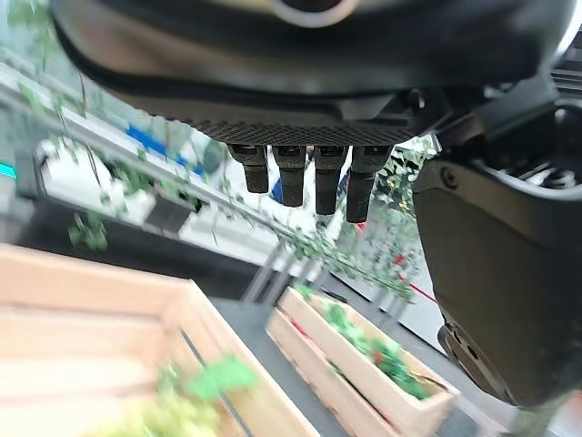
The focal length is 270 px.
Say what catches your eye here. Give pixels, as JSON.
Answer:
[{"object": "green grapes", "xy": [172, 415]}]

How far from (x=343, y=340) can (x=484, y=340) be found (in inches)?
23.20

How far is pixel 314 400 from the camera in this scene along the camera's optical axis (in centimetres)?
59.5

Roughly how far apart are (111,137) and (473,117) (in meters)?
0.813

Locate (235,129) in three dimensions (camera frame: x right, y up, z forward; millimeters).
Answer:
(-19, 26, 73)

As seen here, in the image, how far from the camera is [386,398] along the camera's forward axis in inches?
21.27

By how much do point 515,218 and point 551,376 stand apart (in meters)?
0.065

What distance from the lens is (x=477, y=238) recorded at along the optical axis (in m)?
0.068

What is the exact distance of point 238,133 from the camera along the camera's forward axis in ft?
0.254

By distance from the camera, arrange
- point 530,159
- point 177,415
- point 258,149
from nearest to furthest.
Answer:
point 530,159
point 258,149
point 177,415

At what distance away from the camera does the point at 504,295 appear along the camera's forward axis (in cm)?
7.1

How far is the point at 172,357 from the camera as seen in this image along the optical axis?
425 millimetres

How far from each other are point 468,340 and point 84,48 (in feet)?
0.419

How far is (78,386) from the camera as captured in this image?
335mm

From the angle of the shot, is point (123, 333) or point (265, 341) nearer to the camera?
point (123, 333)

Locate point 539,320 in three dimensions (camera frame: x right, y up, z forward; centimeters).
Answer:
(5.6, -2.2, 6.6)

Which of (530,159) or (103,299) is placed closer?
(530,159)

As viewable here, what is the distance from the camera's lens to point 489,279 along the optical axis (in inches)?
2.85
